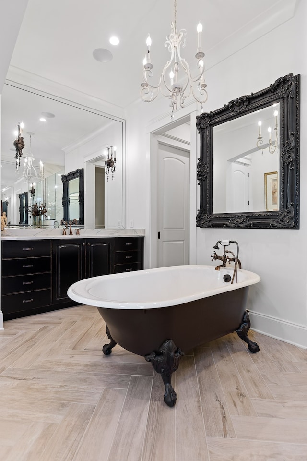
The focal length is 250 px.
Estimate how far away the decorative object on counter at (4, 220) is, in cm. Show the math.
Opposite edges: (4, 211), (4, 230)
Actual size: about 20.9 cm
Apparent size = 230 - 211 = 19 px
Depth = focal length * actual size / apparent size = 250 * 20.9 / 19 = 275.0 cm
